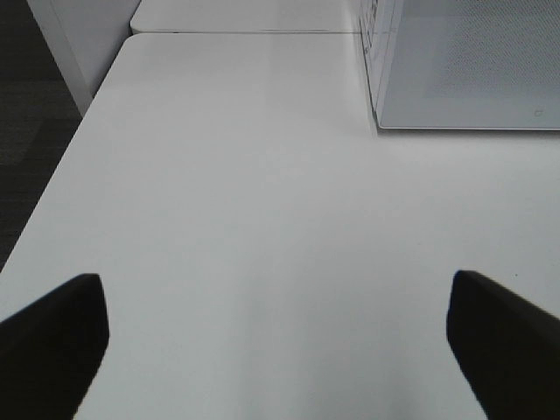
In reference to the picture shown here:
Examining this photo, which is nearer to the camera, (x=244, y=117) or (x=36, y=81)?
(x=244, y=117)

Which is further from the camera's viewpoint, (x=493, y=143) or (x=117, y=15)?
(x=117, y=15)

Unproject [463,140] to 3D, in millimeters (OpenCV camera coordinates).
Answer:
(217, -59, 511)

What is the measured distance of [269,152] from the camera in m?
0.512

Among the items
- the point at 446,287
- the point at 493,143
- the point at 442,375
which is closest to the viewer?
the point at 442,375

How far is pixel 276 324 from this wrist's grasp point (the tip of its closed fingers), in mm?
261

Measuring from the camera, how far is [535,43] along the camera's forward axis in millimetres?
422

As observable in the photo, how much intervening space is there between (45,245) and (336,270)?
0.287 m

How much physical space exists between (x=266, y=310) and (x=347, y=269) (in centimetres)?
8.5

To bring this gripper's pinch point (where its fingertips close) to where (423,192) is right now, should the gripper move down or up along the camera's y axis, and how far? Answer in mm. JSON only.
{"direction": "up", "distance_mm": 30}

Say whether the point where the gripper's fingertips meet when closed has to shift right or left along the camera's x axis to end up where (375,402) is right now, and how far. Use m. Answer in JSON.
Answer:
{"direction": "right", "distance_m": 0.073}

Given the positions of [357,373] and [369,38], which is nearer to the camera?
[357,373]

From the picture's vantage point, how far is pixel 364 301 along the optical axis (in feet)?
1.250

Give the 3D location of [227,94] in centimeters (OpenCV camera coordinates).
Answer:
(-7.0, -13.1, 59.0)

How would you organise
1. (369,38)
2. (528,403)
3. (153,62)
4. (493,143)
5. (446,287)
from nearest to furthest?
(528,403), (446,287), (493,143), (369,38), (153,62)

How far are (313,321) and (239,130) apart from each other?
0.265 metres

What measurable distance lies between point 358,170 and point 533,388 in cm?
40.7

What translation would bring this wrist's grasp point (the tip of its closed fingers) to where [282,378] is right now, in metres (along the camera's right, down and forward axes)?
(0.003, 0.115, 0.218)

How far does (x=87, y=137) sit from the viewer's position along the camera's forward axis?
54.2 cm

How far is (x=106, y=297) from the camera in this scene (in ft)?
1.279

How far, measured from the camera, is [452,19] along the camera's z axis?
1.334 ft

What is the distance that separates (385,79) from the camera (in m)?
0.467

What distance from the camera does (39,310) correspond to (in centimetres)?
9.5

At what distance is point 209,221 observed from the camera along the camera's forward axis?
0.445 metres

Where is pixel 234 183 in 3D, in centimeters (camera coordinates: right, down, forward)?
(-4.8, -0.8, 48.1)

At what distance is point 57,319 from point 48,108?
6.616ft

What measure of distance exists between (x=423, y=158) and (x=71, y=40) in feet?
1.493
